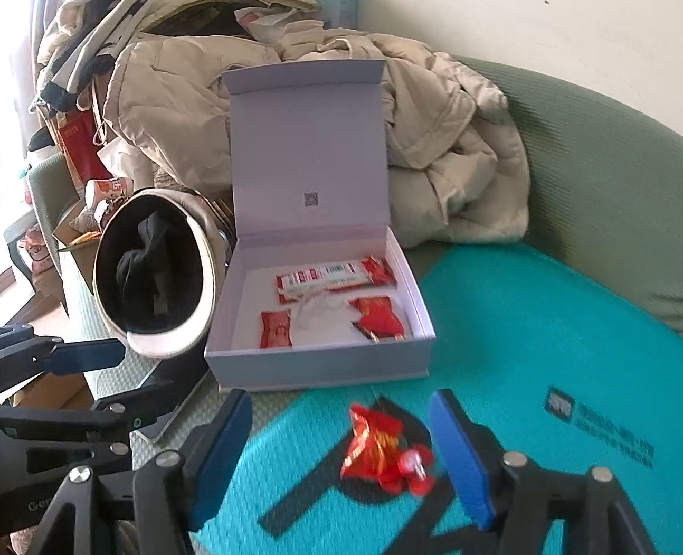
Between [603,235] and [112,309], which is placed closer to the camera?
[112,309]

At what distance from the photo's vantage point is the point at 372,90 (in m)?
0.419

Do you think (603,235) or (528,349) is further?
(603,235)

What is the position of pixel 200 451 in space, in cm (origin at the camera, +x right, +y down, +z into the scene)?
(-3.9, 4.7, 7.3)

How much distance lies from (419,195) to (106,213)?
467 mm

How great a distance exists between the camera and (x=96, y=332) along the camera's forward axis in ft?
1.206

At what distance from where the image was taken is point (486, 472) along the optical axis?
64mm

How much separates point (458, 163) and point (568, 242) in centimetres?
25.5

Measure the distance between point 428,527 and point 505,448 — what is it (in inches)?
4.23

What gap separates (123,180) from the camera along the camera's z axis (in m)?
0.447

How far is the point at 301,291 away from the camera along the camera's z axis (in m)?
0.413

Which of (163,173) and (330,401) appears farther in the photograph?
(163,173)

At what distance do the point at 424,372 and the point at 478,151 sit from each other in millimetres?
365

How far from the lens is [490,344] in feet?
1.140

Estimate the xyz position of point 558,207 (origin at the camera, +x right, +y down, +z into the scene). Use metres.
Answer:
(0.386, -0.134, 0.476)

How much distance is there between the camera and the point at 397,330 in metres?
0.344

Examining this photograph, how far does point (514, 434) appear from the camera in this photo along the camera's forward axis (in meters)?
0.256
